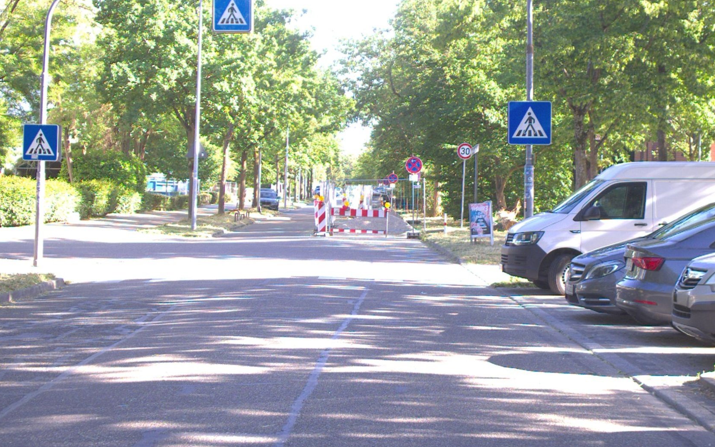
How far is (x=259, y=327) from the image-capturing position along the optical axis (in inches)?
628

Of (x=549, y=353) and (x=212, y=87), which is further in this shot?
(x=212, y=87)

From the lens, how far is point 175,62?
2443 inches

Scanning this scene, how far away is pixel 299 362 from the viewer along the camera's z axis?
41.8 ft

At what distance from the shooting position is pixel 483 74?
58599 millimetres

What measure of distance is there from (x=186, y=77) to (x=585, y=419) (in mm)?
48129

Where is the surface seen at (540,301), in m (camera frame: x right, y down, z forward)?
(2.67, 1.13, 21.43)

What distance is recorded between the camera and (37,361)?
43.4 feet

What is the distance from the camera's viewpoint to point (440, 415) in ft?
33.0

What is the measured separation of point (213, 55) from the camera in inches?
2149

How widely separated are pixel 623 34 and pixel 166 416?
26.9 metres

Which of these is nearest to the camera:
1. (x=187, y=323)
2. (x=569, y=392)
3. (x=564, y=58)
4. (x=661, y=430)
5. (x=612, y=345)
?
(x=661, y=430)

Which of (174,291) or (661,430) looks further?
(174,291)

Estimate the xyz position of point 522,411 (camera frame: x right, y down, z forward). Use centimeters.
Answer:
(116, 131, 1035)

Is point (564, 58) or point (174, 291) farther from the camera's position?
point (564, 58)

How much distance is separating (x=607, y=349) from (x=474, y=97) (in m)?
44.4

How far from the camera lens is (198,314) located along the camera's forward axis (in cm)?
1804

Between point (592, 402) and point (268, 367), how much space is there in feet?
9.69

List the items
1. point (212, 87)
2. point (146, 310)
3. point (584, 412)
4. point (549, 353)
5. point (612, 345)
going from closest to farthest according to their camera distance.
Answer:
point (584, 412) → point (549, 353) → point (612, 345) → point (146, 310) → point (212, 87)

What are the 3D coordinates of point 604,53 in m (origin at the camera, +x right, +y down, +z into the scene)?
(5.78, -3.96, 34.40)

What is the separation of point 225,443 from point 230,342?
567 centimetres

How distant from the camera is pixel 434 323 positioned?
1722cm

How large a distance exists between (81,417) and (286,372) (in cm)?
269
